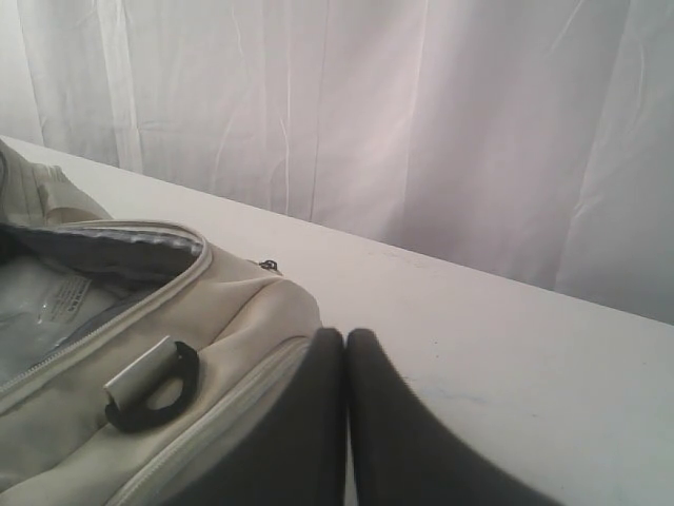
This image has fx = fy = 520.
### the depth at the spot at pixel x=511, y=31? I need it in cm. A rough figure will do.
67

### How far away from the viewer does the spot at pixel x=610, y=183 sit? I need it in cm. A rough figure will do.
70

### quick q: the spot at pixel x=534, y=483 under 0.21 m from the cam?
No.

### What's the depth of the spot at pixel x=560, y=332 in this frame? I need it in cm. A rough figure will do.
64

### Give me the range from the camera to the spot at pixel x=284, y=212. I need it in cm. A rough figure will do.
95

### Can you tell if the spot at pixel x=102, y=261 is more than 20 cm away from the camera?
Yes.

